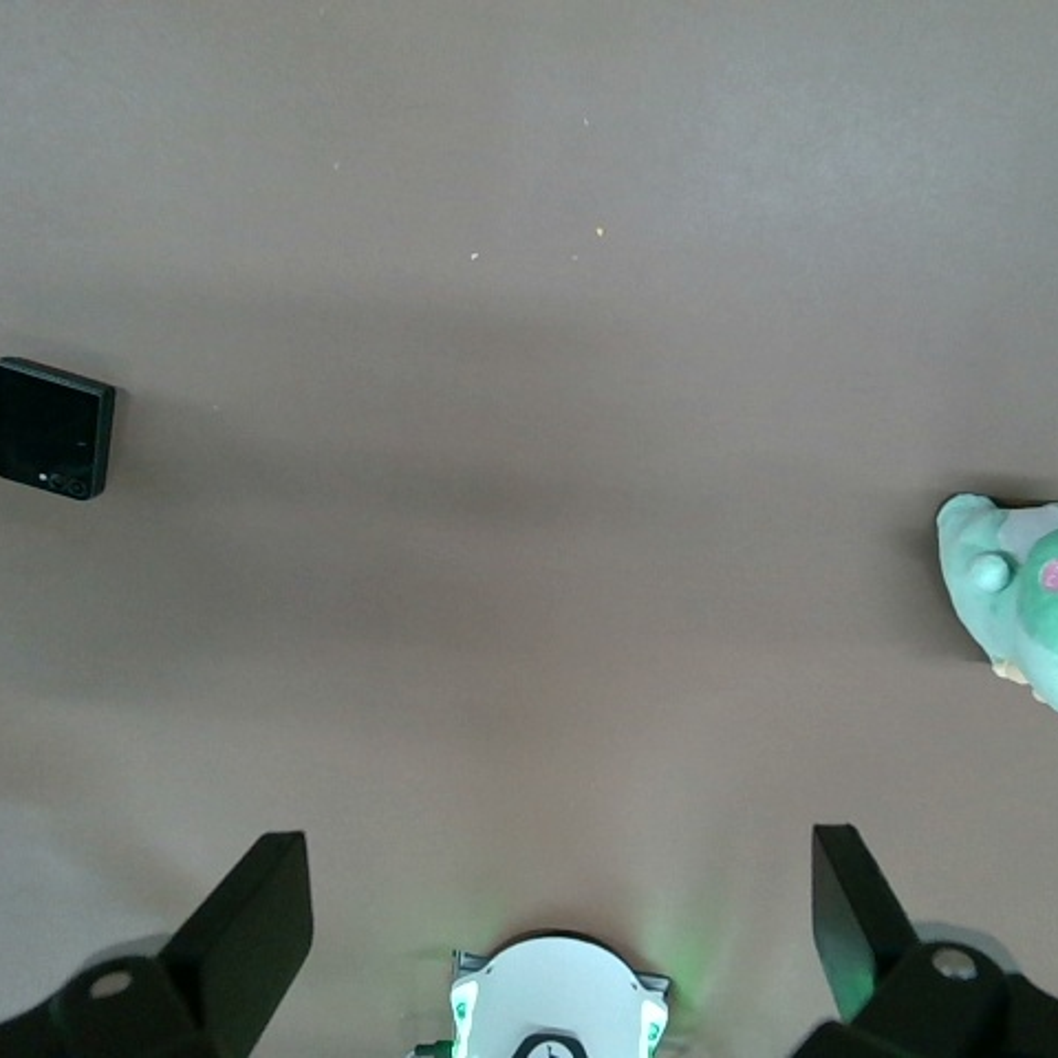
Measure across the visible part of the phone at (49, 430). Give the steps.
Real size: about 8.7 cm
Opposite edges: (42, 490), (57, 368)
Size in pixels = sqrt((57 - 42)^2 + (490 - 368)^2) = 123 px
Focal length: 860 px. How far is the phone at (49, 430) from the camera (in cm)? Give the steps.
Distance = focal length * real size / size in pixels = 860 * 8.7 / 123 = 60.8 cm
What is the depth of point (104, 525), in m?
0.609
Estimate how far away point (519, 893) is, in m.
0.708
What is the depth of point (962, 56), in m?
0.489
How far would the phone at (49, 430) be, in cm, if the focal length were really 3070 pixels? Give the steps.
Distance = focal length * real size / size in pixels = 3070 * 8.7 / 123 = 217.1 cm
